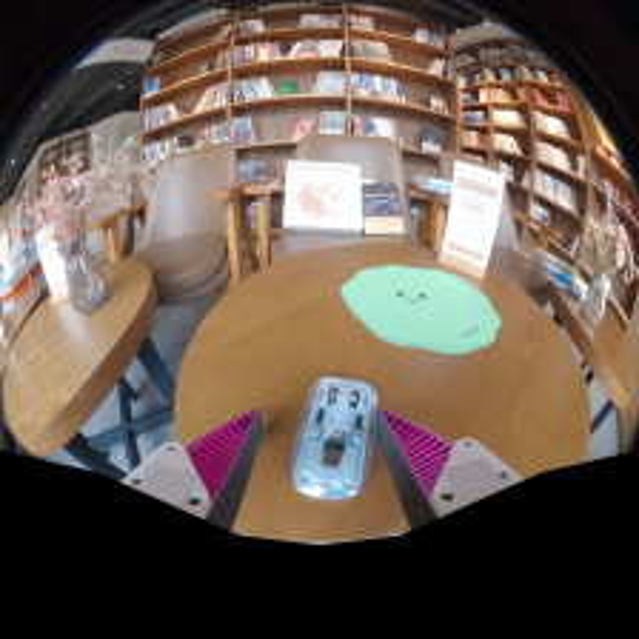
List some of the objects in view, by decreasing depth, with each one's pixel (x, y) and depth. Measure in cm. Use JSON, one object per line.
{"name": "dark book", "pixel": [432, 138], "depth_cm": 147.8}
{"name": "dark book", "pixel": [183, 144], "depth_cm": 143.4}
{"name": "brown leather chair", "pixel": [195, 235], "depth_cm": 91.8}
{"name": "brown leather chair", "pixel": [380, 161], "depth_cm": 87.7}
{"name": "dark book", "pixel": [380, 201], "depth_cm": 86.9}
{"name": "white framed picture", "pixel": [318, 195], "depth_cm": 86.7}
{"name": "brown leather chair", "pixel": [509, 261], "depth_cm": 78.2}
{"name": "white sign stand", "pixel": [477, 203], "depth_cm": 36.2}
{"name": "green mouse pad", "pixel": [440, 312], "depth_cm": 32.6}

